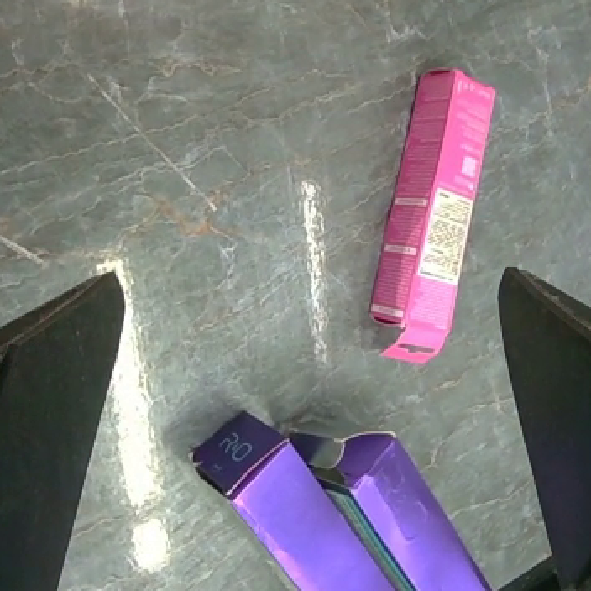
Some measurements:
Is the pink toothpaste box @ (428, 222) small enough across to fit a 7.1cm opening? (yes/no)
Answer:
yes
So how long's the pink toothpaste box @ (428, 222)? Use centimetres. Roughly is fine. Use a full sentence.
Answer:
Based on the photo, the length of the pink toothpaste box @ (428, 222) is estimated at 18cm.
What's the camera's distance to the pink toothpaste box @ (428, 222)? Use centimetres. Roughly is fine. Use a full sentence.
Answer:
The camera sees the pink toothpaste box @ (428, 222) at a depth of 39cm.
